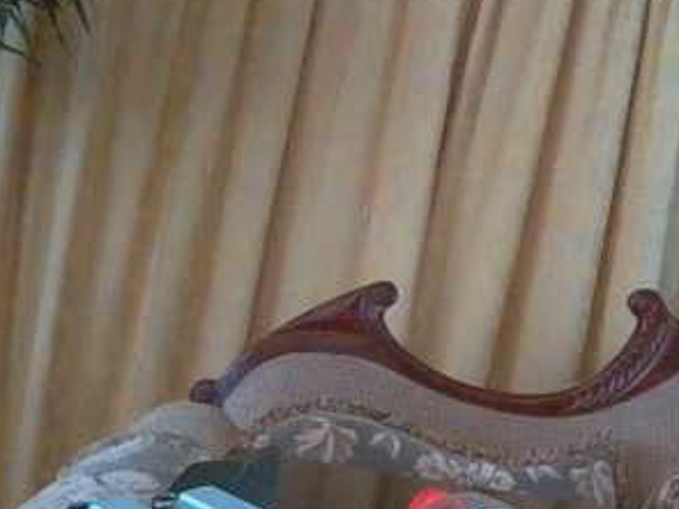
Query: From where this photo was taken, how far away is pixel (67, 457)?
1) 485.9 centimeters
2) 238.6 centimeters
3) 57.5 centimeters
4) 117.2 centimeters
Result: 2
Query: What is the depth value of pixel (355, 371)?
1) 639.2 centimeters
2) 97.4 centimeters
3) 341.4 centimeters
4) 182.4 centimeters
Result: 4
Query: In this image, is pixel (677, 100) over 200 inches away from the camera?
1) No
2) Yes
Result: 1
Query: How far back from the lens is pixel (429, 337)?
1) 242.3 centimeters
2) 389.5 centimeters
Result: 1
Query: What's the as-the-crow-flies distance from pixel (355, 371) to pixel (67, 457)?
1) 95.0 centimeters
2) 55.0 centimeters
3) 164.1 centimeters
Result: 1
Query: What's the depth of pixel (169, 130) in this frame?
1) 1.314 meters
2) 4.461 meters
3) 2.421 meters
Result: 3
